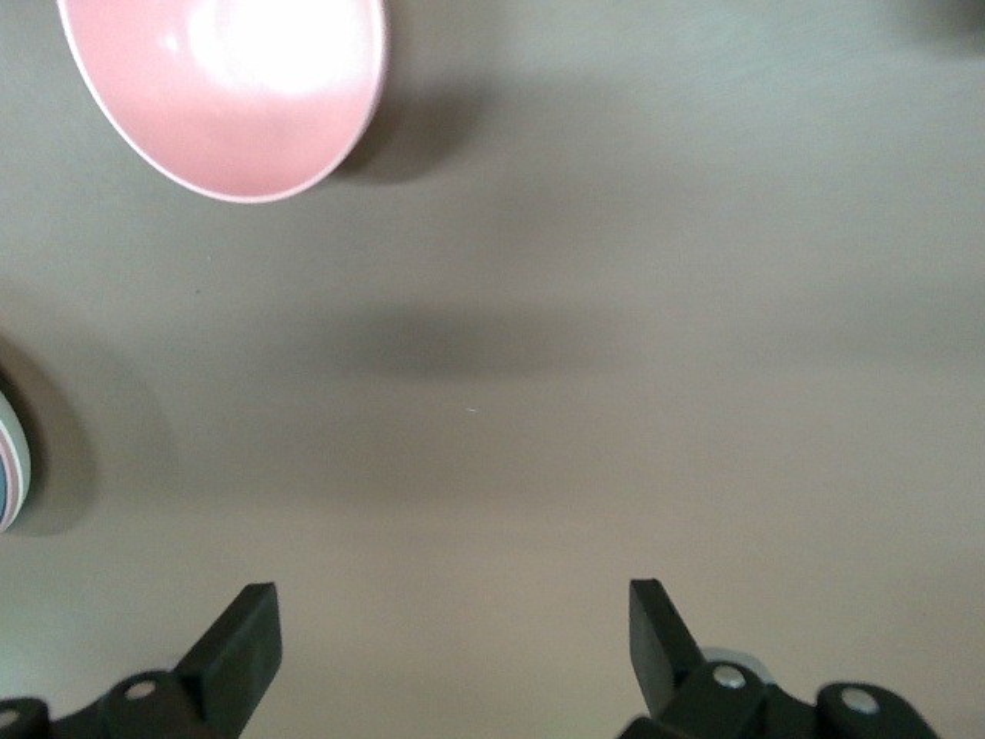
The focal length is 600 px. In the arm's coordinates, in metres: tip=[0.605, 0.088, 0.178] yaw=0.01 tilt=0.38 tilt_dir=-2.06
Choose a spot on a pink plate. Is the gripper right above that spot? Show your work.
Pink plate: at (243, 99)
Going straight down, the gripper lands at: (537, 335)
Error right in the image ≈ -0.146 m
Error up in the image ≈ 0.120 m
Image right, in the arm's axes = (cos(yaw), sin(yaw)) = (cos(0.01), sin(0.01)) = (1.000, 0.010)
Image up, in the arm's axes = (-sin(yaw), cos(yaw)) = (-0.010, 1.000)
Move = error right * image right + error up * image up = -0.146 * (1.000, 0.010) + 0.120 * (-0.010, 1.000) = (-0.147, 0.119) m
Target = tip + move = (0.605, 0.088) + (-0.147, 0.119) = (0.458, 0.207) m
Length of the move = sqrt((-0.147)^2 + 0.119^2) = 0.189 m
Lined up (within 0.02 m)? 0.189 >= 0.02, so no
